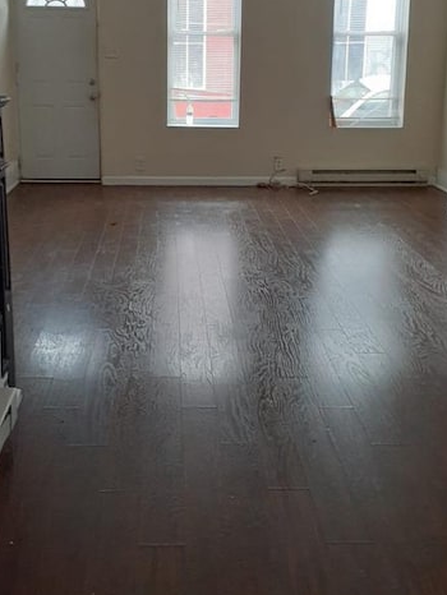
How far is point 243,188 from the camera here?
316 inches

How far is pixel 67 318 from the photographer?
419 cm

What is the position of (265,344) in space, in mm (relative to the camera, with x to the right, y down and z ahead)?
(203, 224, 3886)

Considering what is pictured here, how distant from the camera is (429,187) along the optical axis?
816 cm

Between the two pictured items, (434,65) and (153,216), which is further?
(434,65)

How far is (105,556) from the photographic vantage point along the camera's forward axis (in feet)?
7.50

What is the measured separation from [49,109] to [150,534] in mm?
6335

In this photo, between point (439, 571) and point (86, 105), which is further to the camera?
point (86, 105)

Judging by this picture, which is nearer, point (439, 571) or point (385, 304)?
point (439, 571)

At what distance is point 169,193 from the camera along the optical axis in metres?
7.74

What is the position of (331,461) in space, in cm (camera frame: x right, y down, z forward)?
(38, 57, 282)

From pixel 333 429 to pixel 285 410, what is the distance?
232mm

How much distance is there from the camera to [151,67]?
7788 millimetres

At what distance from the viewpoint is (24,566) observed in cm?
223

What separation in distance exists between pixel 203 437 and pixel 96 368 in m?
0.80

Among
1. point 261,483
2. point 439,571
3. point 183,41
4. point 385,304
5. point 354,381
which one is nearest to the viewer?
point 439,571

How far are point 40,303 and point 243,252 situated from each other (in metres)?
1.70

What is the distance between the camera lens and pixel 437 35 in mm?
7778

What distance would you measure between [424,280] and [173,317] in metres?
1.74

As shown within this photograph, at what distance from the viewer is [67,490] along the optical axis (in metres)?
2.61

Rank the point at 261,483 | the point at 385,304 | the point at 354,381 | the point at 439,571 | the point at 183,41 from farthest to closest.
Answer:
the point at 183,41 > the point at 385,304 > the point at 354,381 > the point at 261,483 > the point at 439,571

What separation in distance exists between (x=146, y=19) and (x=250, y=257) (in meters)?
3.44

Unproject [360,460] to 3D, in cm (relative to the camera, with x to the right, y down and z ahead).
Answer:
(48, 57, 283)
